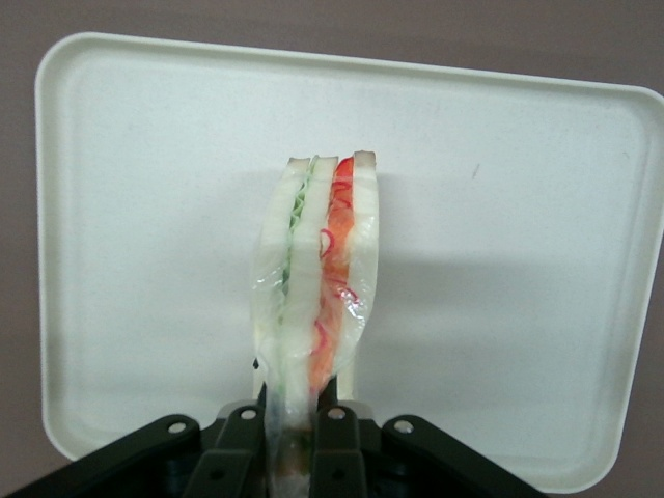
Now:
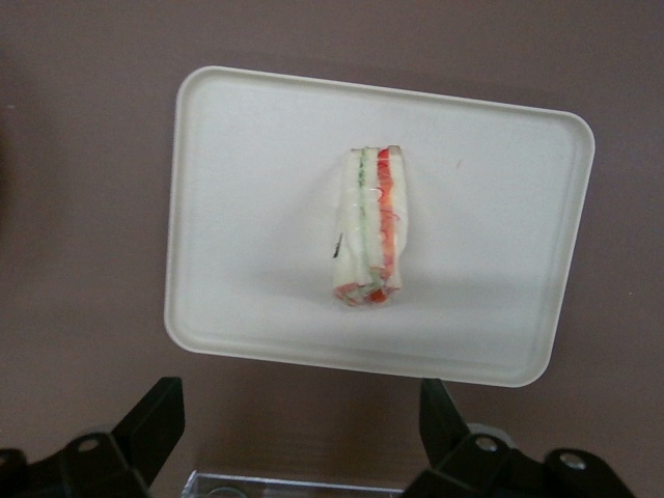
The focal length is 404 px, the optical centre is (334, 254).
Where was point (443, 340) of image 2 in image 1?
[461, 428]
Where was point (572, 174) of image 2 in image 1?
[643, 180]
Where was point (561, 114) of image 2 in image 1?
[628, 91]
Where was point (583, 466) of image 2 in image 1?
on the gripper
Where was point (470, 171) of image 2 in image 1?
[493, 182]
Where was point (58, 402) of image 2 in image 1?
out of view
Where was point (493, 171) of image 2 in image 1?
[526, 180]
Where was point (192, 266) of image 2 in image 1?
[84, 338]
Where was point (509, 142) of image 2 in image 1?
[550, 136]
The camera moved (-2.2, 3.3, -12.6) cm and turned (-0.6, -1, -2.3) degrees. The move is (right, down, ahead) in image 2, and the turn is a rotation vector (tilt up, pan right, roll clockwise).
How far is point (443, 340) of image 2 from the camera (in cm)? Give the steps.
In image 1: (461, 428)
Lens distortion: small
Corrected for the turn = (461, 428) rotated by (0.6, 1, 2.3) degrees = (461, 429)
Parallax in y = 429 - 340 = 89 px
Pixels from centre = 429 - 254 = 175 px
Depth = (focal length * move down - pixels from centre * move ahead) / parallax = (404 * 3.3 - 175 * (-12.6)) / 89 = (1333.2 - (-2205)) / 89 = 3538.2 / 89 = 39.8 cm
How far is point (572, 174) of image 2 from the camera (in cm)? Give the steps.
In image 1: (643, 180)
Lens distortion: small
Corrected for the turn = (643, 180) rotated by (0.6, 1, 2.3) degrees = (658, 187)
Parallax in x = 658 - 572 = 86 px
Pixels from centre = 658 - 334 = 324 px
Depth = (focal length * move right - pixels from centre * move ahead) / parallax = (404 * (-2.2) - 324 * (-12.6)) / 86 = (-888.8 - (-4082.4)) / 86 = 3193.6 / 86 = 37.1 cm
